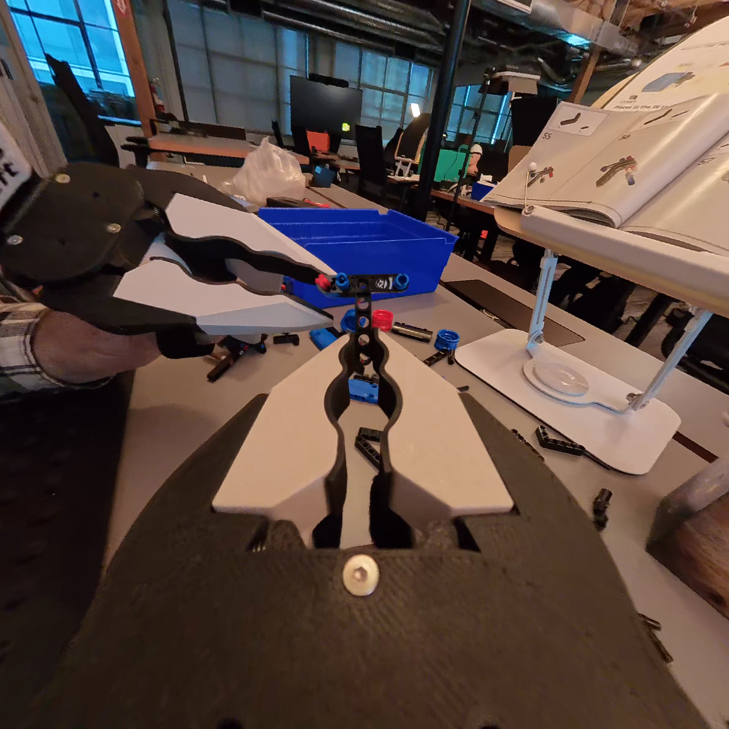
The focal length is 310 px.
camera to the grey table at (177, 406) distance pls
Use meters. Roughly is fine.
0.29 meters from the camera.
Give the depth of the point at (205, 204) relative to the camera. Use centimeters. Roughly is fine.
16 centimeters.
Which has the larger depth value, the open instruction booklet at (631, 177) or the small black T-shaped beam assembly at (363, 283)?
The farther one is the open instruction booklet.
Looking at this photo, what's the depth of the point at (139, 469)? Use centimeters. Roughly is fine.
About 23 centimeters from the camera.
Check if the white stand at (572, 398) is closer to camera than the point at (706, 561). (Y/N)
N
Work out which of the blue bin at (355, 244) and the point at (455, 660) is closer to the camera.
The point at (455, 660) is closer.
